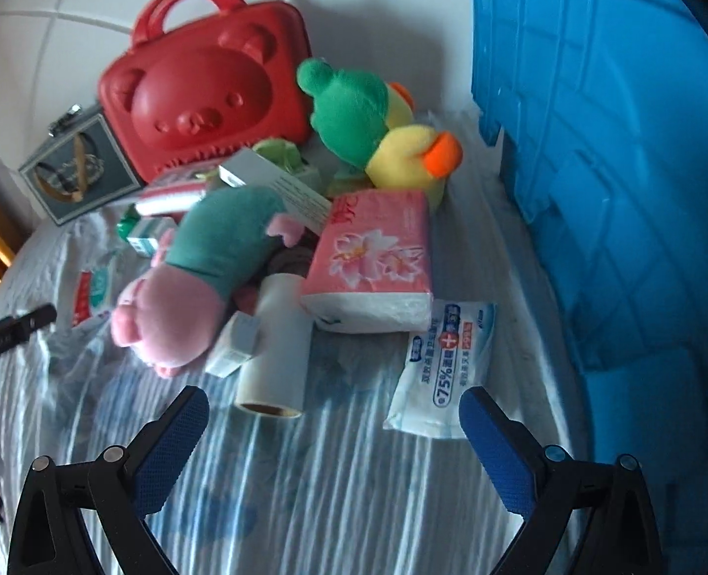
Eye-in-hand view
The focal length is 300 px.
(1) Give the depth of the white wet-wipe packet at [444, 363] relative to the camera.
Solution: 19.8 centimeters
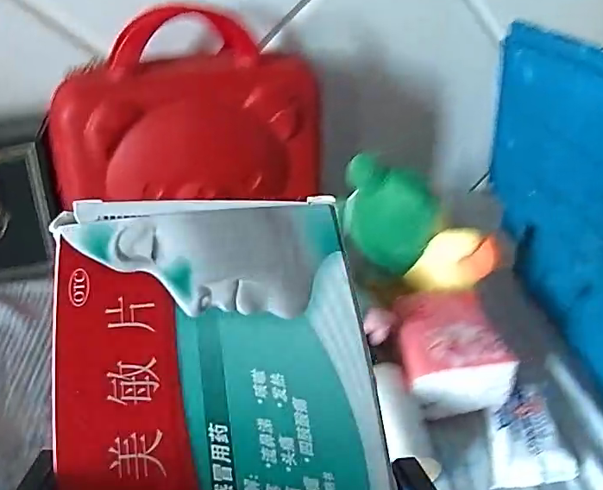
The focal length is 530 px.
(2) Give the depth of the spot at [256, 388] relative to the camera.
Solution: 10.3 centimeters
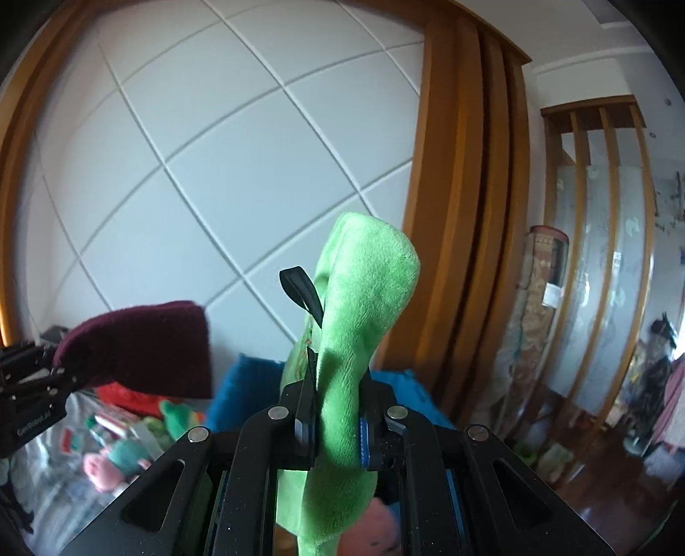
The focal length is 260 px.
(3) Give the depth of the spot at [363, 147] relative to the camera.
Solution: 70.1 centimeters
